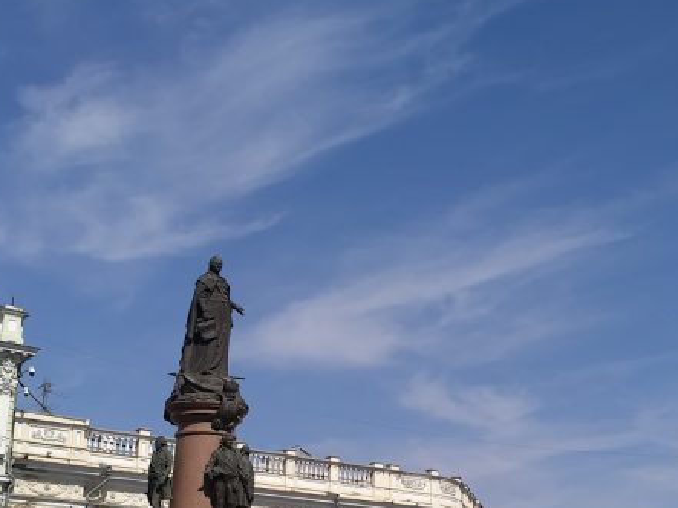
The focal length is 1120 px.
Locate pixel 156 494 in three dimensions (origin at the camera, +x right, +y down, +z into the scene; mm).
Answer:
(-4691, 6208, 28505)

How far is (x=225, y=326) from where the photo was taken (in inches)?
1116

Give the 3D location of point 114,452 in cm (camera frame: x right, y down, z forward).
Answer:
(-1064, 938, 5253)

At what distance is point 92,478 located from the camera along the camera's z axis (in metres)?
50.6

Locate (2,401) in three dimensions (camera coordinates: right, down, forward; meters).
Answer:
(-14.49, 6.38, 48.06)

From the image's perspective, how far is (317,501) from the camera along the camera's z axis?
55067 mm

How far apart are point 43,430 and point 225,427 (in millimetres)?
26545

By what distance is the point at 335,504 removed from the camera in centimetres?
5560

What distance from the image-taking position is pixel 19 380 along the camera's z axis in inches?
1920

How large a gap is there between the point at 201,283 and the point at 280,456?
28.8 meters

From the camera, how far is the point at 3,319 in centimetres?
4923

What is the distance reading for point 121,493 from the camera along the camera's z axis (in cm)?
5148

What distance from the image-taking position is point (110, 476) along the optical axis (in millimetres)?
51126

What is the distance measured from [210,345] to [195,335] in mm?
455

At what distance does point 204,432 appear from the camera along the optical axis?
87.3 feet
